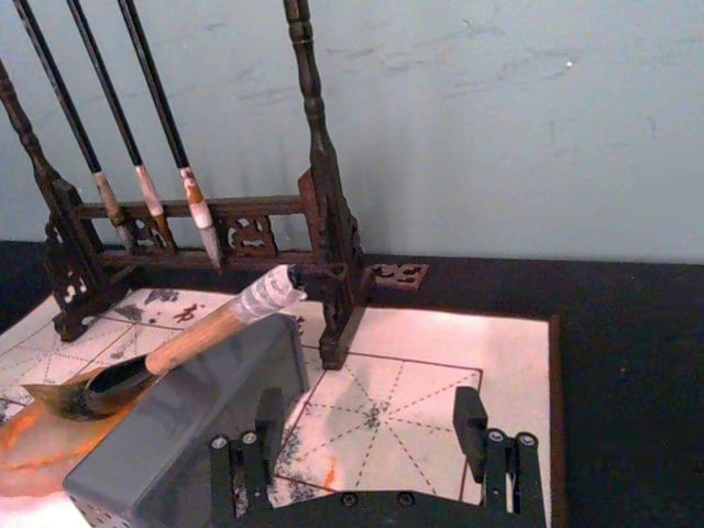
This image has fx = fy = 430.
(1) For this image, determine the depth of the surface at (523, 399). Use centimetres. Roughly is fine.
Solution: Maybe 25 cm.
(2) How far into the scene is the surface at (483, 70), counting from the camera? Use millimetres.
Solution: Close to 315 mm.
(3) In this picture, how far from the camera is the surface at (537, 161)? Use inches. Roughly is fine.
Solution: I'd estimate 13 in.
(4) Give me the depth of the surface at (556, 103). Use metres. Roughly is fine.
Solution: Roughly 0.31 m from the viewpoint.
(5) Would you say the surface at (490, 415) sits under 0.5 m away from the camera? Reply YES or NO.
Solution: YES
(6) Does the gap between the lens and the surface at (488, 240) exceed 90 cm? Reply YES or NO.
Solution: NO
